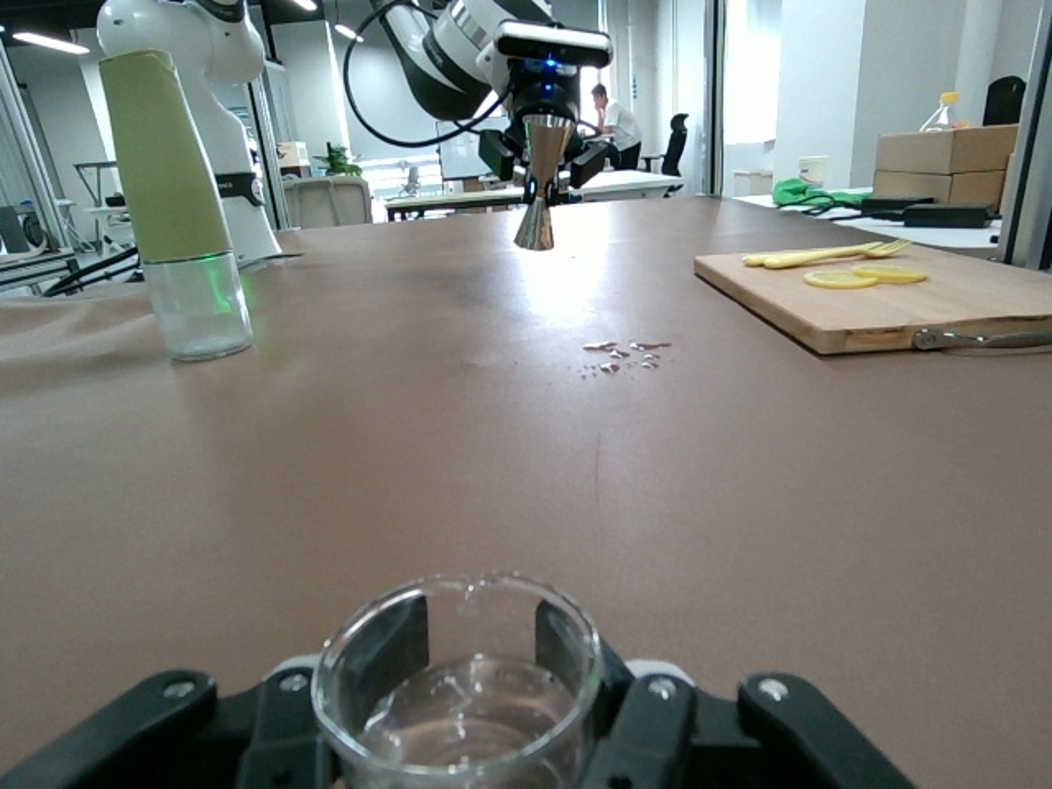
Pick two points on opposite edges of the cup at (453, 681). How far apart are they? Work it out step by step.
Real size ≈ 5.1 cm
Endpoints: (313, 681), (600, 681)
Apparent size = 600 − 313 = 287 px
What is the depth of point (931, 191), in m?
1.086
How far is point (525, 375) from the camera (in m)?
0.429
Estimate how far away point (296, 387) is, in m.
0.443
